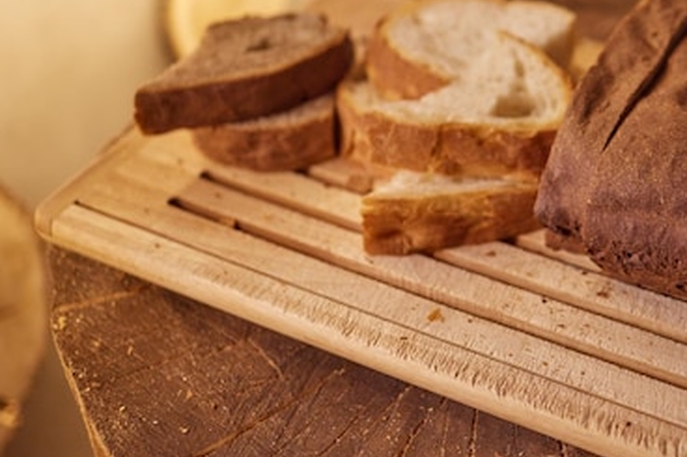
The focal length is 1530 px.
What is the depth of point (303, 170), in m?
0.94
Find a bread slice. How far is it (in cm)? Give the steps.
Location: (463, 116)
Endpoints: (342, 138), (572, 94)
Size in pixels = sqrt((572 - 342)**2 + (138 - 94)**2) = 234 px
Actual size ~ 13.8 cm
Depth = focal length * actual size / size in pixels = 1530 * 13.8 / 234 = 90.2 cm
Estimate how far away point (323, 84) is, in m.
0.96
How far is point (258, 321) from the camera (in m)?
0.84
